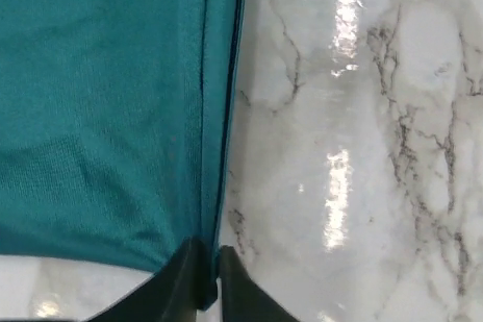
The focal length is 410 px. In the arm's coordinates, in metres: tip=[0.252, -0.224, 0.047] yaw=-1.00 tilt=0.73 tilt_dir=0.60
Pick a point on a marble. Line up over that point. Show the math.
Marble: pixel (393, 191)
Where the gripper would land: (212, 252)
Gap right in the image: about 0.078 m
Gap up in the image: about 0.019 m
Image right, in the arm's axes = (cos(yaw), sin(yaw)) = (cos(-1.00), sin(-1.00)) = (0.540, -0.841)
Image up, in the arm's axes = (-sin(yaw), cos(yaw)) = (0.841, 0.540)
Move = gap right * image right + gap up * image up = 0.078 * (0.540, -0.841) + 0.019 * (0.841, 0.540) = (0.058, -0.055) m
Target = tip + move = (0.252, -0.224) + (0.058, -0.055) = (0.310, -0.279) m
Length of the move = sqrt(0.058^2 + (-0.055)^2) = 0.080 m
Lined up before the move (within 0.02 m)? 0.080 >= 0.02, so no
